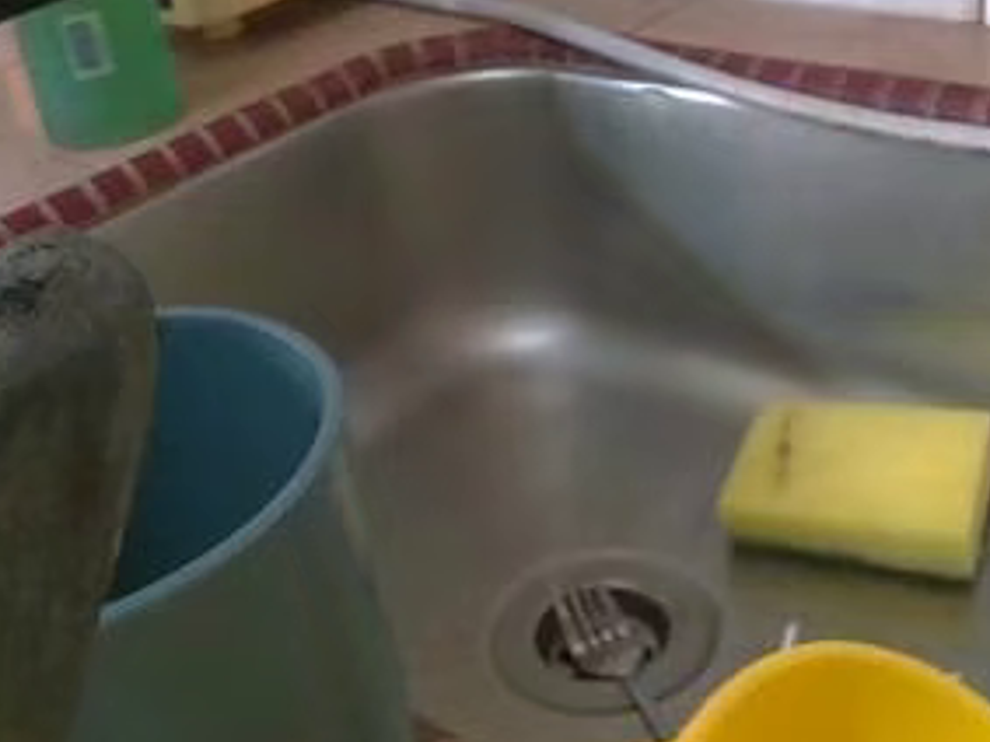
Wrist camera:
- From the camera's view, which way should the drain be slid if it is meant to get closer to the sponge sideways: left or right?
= right
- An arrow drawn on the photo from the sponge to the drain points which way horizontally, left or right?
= left
